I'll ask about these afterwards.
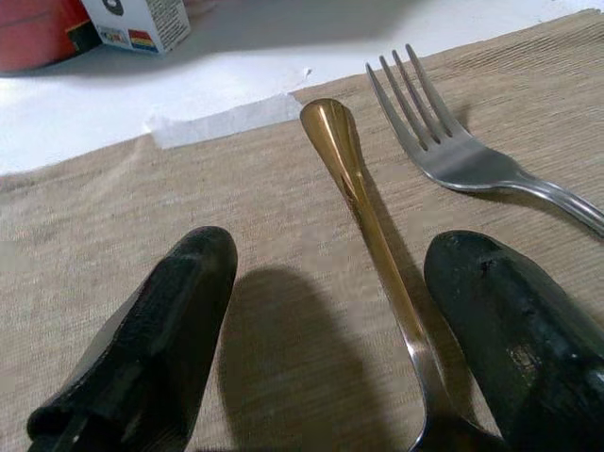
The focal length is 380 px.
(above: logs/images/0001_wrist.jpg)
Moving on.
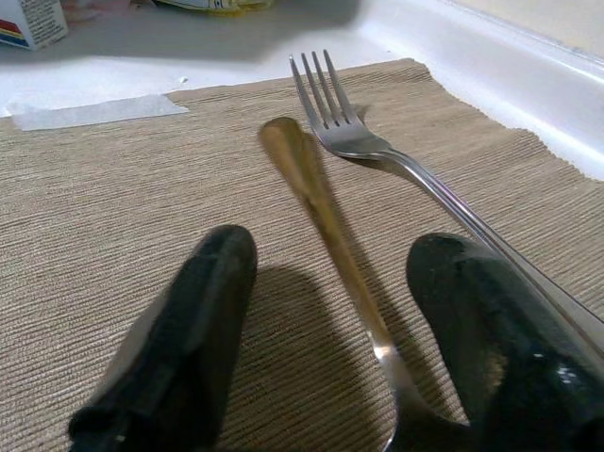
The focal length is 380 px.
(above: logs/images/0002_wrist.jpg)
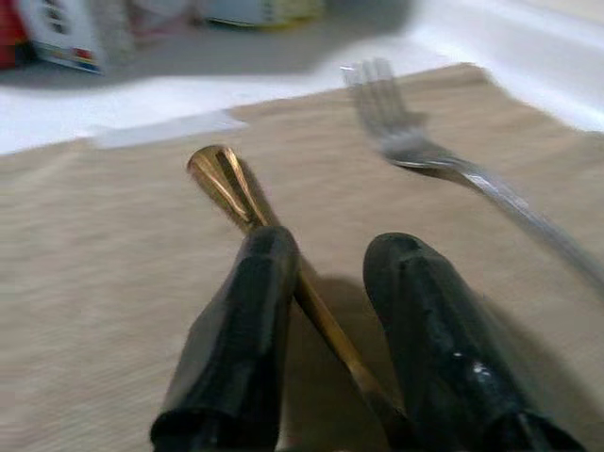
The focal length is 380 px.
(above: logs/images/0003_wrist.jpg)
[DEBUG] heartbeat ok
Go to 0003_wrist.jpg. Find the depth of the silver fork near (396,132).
6.7 inches.
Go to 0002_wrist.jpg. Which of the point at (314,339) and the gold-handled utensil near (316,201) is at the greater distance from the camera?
The gold-handled utensil near (316,201).
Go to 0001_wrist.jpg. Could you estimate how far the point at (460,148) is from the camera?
5.2 inches.
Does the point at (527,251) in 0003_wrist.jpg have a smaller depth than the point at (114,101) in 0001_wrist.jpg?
Yes.
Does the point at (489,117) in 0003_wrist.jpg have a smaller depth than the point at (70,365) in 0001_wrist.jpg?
No.
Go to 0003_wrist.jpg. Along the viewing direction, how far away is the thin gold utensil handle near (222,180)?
5.9 inches.
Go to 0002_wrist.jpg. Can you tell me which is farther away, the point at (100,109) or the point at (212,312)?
The point at (100,109).
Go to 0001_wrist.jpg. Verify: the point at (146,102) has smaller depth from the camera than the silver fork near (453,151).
No.
